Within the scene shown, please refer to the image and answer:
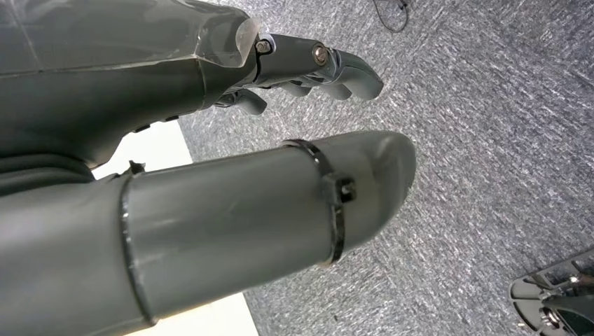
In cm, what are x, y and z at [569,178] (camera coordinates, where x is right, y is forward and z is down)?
(36.2, 39.9, 1.1)

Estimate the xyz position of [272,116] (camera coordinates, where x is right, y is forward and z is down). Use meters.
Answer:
(-0.066, 0.836, -0.148)

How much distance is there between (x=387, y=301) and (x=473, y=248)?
20.8cm

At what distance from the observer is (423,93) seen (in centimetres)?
53.8

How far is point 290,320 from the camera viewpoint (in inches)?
31.80

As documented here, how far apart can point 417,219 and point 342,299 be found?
269mm

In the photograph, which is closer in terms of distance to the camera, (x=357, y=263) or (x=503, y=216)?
(x=503, y=216)

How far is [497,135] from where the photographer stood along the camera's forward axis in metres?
0.457

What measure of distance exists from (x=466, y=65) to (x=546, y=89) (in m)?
0.115

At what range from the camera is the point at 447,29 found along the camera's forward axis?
50.5 cm

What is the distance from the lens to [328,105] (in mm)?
694

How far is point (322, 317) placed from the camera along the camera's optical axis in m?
0.728

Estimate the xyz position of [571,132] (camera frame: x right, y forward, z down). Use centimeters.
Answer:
(36.3, 39.7, -5.0)

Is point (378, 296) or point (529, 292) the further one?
point (378, 296)

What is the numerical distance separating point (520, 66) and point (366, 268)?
44.6cm

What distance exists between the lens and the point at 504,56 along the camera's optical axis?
17.67 inches

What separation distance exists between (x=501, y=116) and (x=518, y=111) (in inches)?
0.88

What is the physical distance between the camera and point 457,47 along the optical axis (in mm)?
496

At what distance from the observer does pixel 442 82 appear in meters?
0.514

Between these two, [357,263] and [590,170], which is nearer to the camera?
[590,170]

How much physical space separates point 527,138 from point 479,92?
0.321 feet
